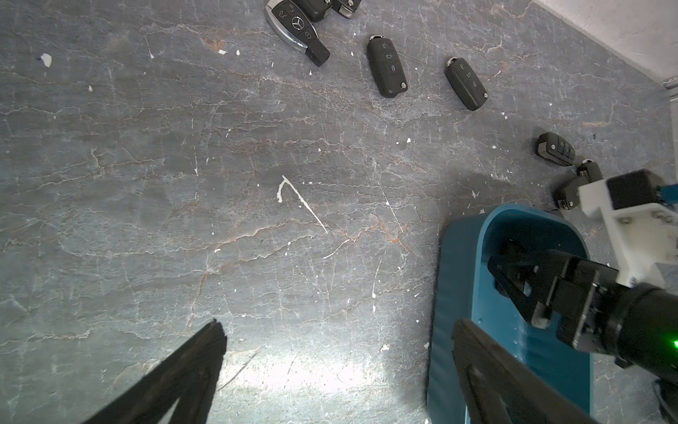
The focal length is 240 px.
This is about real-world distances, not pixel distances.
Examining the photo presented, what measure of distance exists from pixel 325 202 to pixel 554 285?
21.8 centimetres

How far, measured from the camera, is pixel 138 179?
0.199 m

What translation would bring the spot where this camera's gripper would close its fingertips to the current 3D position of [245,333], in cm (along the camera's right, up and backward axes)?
(-8.3, -5.8, -11.5)

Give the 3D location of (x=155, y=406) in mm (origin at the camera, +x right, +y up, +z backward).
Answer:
(-48, -50, -62)

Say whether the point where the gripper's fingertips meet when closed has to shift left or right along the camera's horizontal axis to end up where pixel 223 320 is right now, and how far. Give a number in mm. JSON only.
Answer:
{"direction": "left", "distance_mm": 100}

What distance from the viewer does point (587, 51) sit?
425 millimetres

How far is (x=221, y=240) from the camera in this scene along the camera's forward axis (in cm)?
21.3

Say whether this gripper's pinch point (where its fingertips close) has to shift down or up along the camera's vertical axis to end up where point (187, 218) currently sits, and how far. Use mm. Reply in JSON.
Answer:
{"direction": "up", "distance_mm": 38}

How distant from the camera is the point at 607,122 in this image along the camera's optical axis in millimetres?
420

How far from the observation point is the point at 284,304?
22.3 cm

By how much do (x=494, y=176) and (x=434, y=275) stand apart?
0.516 feet

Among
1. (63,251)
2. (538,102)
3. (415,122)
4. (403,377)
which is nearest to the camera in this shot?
(63,251)

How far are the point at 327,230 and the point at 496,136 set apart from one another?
27.2cm

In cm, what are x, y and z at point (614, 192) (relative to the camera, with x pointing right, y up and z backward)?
(24.1, 0.8, -20.6)

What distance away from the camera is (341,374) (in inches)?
9.11

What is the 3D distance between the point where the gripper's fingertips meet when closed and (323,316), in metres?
0.148

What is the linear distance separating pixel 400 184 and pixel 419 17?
8.42 inches

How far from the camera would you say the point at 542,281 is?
215mm

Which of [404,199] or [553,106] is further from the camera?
[553,106]

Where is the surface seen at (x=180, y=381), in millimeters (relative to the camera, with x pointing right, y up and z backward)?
(-48, -51, -72)

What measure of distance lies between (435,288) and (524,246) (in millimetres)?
134

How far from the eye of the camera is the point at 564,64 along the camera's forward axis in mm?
399

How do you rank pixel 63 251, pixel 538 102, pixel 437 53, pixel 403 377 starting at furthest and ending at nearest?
pixel 538 102 → pixel 437 53 → pixel 403 377 → pixel 63 251

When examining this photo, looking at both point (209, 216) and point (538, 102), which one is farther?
point (538, 102)

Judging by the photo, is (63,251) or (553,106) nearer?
(63,251)

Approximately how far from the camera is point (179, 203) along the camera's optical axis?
0.207m

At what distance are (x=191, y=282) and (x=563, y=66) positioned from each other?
0.607 m
